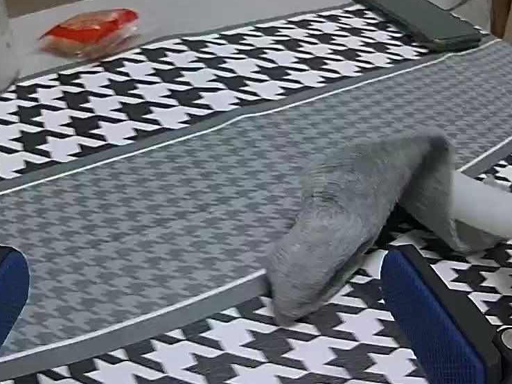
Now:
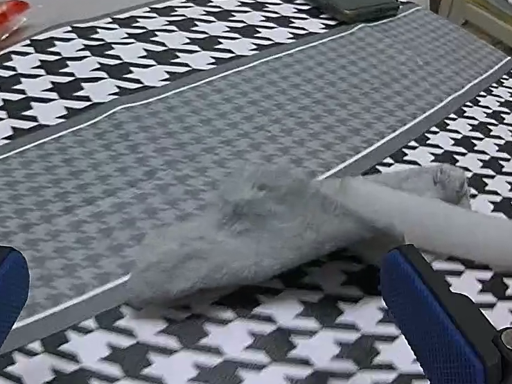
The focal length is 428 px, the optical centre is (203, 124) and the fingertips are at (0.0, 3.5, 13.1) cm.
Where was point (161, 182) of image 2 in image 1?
[290, 186]
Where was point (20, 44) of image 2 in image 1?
[130, 52]
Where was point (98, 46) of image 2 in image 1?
[210, 59]
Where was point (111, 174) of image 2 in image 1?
[240, 177]
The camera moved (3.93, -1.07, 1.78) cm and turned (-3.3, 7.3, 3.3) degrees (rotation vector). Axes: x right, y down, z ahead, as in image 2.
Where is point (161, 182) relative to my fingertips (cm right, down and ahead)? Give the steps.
Same point in image 1: (290, 186)
Lens distortion: small
Without the rotation = (290, 186) rotated by (3.3, -7.3, -3.3) degrees = (237, 157)
Disparity in x = 237 - 161 = 76 px
Pixels from centre = 237 - 203 = 34 px
Depth = (focal length * move right - pixels from centre * move ahead) / disparity = (428 * 3.93 - 34 * 1.78) / 76 = (1682.04 - 60.52) / 76 = 1621.52 / 76 = 21.3 cm
Right of the camera = (x - centre x) * depth / focal length = (161 - 203) * 21.3 / 428 = -2.1 cm
Down from the camera = (y - centre y) * depth / focal length = (182 - 124) * 21.3 / 428 = 2.9 cm
From the fingertips = (right, down, depth) - fingertips = (-2.1, 2.9, 21.3) - (0.0, 3.5, 13.1) = (-2.1, -0.6, 8.2) cm
Would closing now pinch that exact spot? no
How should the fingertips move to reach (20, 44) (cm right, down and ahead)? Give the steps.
Same point in image 1: (130, 52)
Lens distortion: too large to triangulate
Depth ~ 31.8 cm
Right of the camera ~ -14.7 cm
Down from the camera ~ -6.4 cm
From the fingertips = (right, down, depth) - fingertips = (-14.7, -6.4, 31.8) - (0.0, 3.5, 13.1) = (-14.7, -9.9, 18.7) cm
Would closing now pinch that exact spot? no
